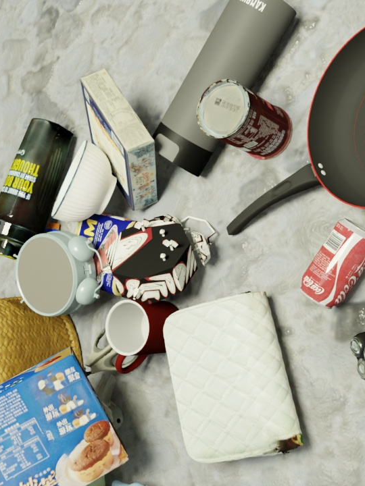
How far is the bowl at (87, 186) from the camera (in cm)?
86.9
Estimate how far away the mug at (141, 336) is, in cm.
84.0
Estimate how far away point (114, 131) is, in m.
0.839
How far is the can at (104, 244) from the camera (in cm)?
90.6
